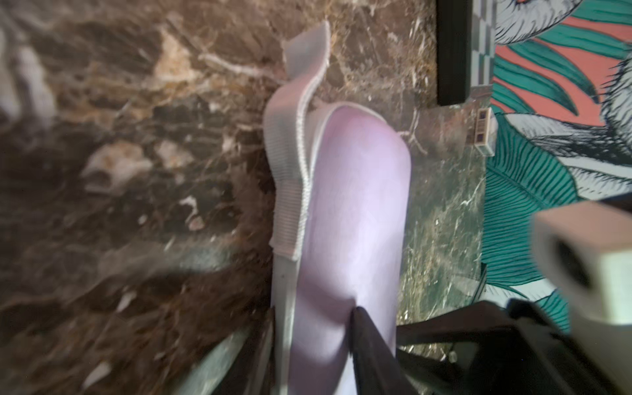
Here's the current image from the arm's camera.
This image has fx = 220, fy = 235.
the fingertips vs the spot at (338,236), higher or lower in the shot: lower
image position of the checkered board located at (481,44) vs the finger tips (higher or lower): higher
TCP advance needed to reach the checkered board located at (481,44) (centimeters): 24.0
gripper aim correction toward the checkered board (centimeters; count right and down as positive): (+20.0, -11.5)
